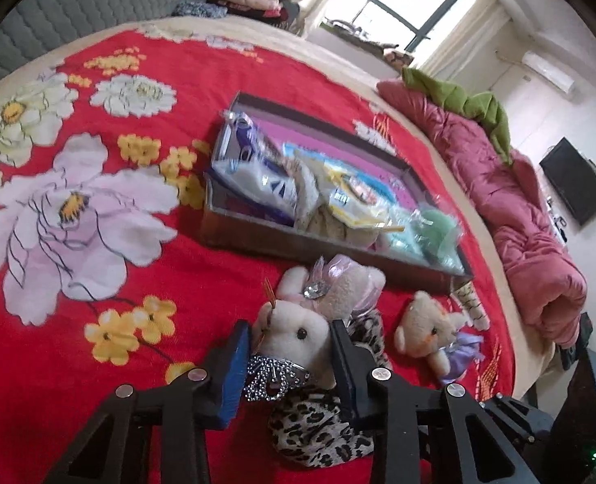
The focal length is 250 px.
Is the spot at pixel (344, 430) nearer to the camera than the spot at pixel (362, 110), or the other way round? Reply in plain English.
The spot at pixel (344, 430) sits closer.
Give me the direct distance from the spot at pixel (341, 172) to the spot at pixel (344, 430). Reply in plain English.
I get 21.7 centimeters.
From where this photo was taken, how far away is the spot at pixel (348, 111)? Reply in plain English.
About 47.5 centimeters from the camera.
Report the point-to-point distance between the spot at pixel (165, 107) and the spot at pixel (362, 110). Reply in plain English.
Estimated: 44.6 centimeters.
